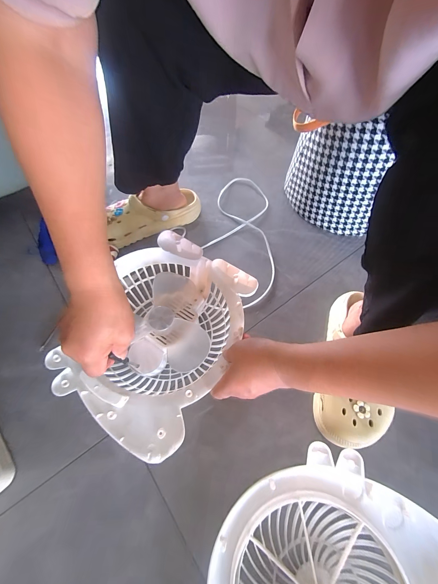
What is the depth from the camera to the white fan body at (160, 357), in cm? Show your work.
Edge pixels: (224, 260), (118, 443)
Actual span parallel to the image plane ≈ 33.1 cm
Span in the image = √((224 − 118)² + (443 − 260)²) = 211 px
Focal length ≈ 250 px
Distance from the camera = focal length × actual span / span in the image = 250 × 33.1 / 211 = 39.2 cm
